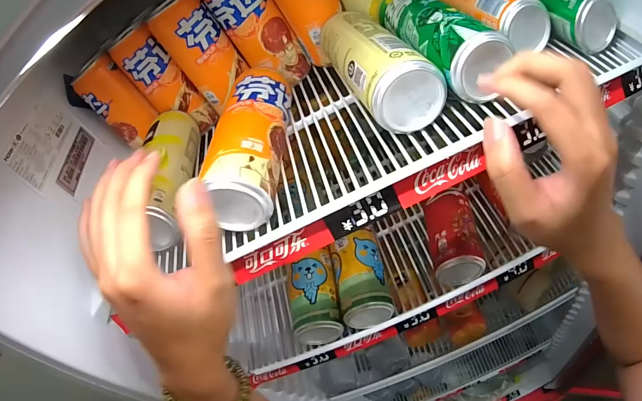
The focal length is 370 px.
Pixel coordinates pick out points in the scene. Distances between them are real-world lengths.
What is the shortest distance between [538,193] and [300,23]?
26.2 cm

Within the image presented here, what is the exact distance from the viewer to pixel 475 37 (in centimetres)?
20.6

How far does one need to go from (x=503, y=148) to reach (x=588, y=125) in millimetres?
52

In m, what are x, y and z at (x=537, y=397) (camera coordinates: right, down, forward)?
(0.747, 0.643, 0.955)

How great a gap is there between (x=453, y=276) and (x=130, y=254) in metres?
0.317

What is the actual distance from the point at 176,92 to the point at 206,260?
231mm

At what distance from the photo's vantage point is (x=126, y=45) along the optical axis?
301mm

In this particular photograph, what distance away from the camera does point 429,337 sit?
57.8 centimetres

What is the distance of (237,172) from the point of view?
9.10 inches

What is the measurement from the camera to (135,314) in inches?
7.15

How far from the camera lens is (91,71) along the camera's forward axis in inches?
12.12

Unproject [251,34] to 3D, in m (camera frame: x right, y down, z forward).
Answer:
(-0.064, -0.158, 0.319)

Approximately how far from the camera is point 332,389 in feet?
1.836

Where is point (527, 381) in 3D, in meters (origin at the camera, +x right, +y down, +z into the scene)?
(0.697, 0.580, 0.971)

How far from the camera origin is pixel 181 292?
19.0 centimetres

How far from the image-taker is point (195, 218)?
192 mm
